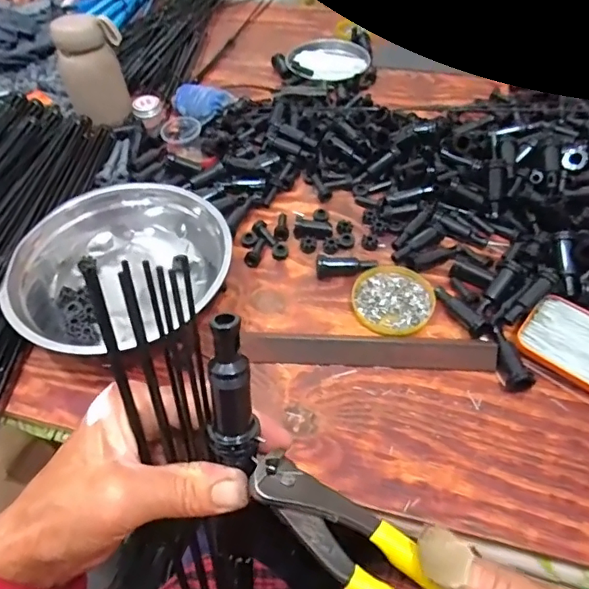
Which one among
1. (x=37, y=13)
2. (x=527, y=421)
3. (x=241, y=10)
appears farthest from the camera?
(x=241, y=10)

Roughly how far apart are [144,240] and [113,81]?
0.287 meters

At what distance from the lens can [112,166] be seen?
684mm

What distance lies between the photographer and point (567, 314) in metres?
0.502

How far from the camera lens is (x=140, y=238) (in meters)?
0.585

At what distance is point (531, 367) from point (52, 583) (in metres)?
0.424

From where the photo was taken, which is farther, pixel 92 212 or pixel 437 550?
pixel 92 212

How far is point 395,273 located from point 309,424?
0.655 feet

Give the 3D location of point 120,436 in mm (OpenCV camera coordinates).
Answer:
(-84, 69, 246)

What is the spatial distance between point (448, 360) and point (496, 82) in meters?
0.551

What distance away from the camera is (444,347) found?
0.486 m

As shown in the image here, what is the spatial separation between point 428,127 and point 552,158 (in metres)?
0.154

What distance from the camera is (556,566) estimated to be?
0.401m

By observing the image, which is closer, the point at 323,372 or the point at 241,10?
the point at 323,372

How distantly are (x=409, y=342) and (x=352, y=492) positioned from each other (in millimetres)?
148

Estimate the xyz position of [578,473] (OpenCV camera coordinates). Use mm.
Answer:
(237, 150, 426)

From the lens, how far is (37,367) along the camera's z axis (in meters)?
0.503

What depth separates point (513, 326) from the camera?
19.77 inches

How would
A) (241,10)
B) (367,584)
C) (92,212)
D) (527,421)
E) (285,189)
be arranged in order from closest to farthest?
(367,584), (527,421), (92,212), (285,189), (241,10)

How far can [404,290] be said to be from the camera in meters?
0.548

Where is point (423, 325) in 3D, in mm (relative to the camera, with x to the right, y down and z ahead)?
(130, 32, 515)

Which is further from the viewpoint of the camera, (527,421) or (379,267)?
(379,267)

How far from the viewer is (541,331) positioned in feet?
1.625
